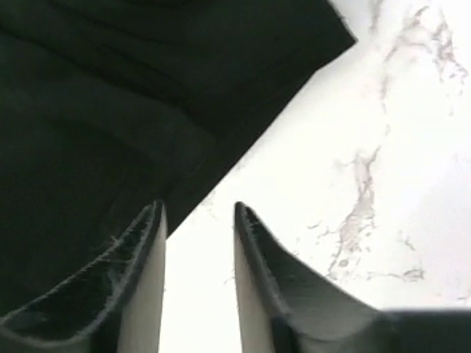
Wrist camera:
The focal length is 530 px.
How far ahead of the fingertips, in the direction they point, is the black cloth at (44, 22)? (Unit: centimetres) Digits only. 7.0
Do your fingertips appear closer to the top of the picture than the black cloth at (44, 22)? no
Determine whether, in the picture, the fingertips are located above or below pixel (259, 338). above
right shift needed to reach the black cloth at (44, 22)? no
